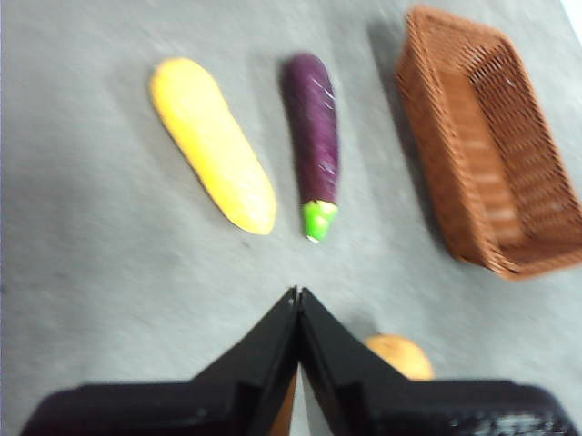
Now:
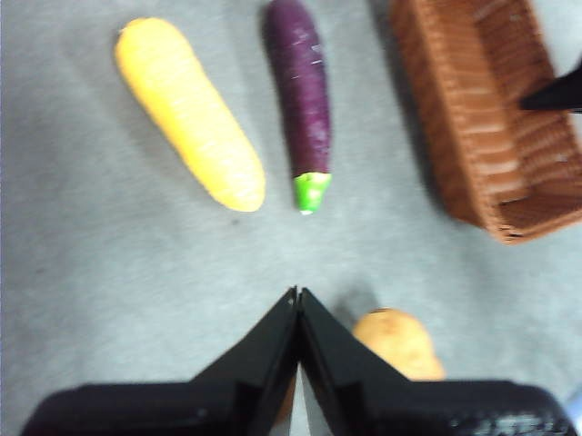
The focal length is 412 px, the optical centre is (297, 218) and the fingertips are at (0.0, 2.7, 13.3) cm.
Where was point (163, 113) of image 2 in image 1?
[188, 140]
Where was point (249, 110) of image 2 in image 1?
[265, 146]
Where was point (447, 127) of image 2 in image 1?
[450, 169]
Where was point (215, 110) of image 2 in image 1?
[236, 139]
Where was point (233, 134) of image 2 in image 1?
[250, 162]
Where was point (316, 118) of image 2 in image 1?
[326, 154]
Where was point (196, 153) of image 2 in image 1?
[216, 175]
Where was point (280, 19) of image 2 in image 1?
[298, 71]
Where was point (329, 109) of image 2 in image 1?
[338, 149]
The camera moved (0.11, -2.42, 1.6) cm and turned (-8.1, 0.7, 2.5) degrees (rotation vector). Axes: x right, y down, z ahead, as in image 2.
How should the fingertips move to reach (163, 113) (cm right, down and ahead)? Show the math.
In image 1: (188, 140)
Lens distortion: small
With the camera's turn undone = (188, 140) rotated by (8.1, -0.7, -2.5) degrees = (174, 82)
Shift in y = 82 - 113 = -31 px
Pixels from centre = 82 - 218 = -136 px
Depth = (focal length * move down - pixels from centre * move ahead) / shift = (412 * (-2.42) - (-136) * 1.6) / (-31) = (-997.04 - (-217.6)) / (-31) = -779.44 / (-31) = 25.1 cm
Right of the camera = (x - centre x) * depth / focal length = (163 - 297) * 25.1 / 412 = -8.2 cm
Down from the camera = (y - centre y) * depth / focal length = (113 - 218) * 25.1 / 412 = -6.4 cm
Offset = (right, down, depth) - fingertips = (-8.2, -6.4, 25.1) - (0.0, 2.7, 13.3) = (-8.2, -9.1, 11.8) cm
Is that point where the fingertips would close? no
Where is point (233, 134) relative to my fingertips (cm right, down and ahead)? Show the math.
In image 1: (250, 162)
Lens distortion: small
With the camera's turn undone = (250, 162) rotated by (8.1, -0.7, -2.5) degrees = (240, 103)
Shift in y = 103 - 134 = -31 px
Pixels from centre = 103 - 218 = -115 px
Depth = (focal length * move down - pixels from centre * move ahead) / shift = (412 * (-2.42) - (-115) * 1.6) / (-31) = (-997.04 - (-184)) / (-31) = -813.04 / (-31) = 26.2 cm
Right of the camera = (x - centre x) * depth / focal length = (233 - 297) * 26.2 / 412 = -4.1 cm
Down from the camera = (y - centre y) * depth / focal length = (134 - 218) * 26.2 / 412 = -5.3 cm
Offset = (right, down, depth) - fingertips = (-4.1, -5.3, 26.2) - (0.0, 2.7, 13.3) = (-4.1, -8.0, 12.9) cm
Is that point where the fingertips would close? no
